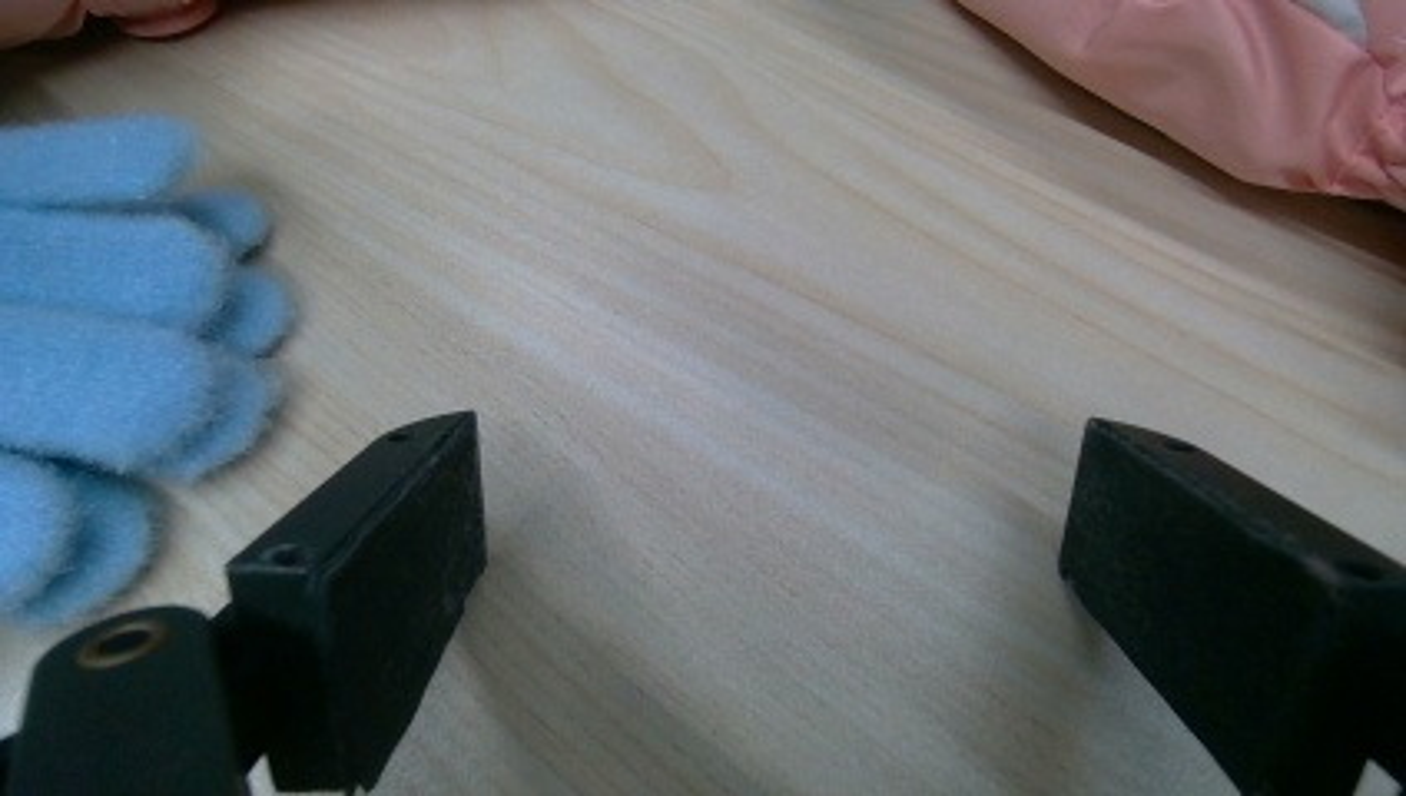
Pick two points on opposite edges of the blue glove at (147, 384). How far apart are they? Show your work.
Actual span ≈ 6.7 cm
Edges: (147, 117), (147, 562)
Span in pixels = 562 - 117 = 445 px
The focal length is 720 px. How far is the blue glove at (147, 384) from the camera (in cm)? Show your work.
Distance from the camera = focal length * actual span / span in pixels = 720 * 6.7 / 445 = 10.8 cm
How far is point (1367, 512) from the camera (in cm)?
10.6
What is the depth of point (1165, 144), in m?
0.142
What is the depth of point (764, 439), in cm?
11.2
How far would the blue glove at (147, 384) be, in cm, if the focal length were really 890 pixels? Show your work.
Distance from the camera = focal length * actual span / span in pixels = 890 * 6.7 / 445 = 13.4 cm
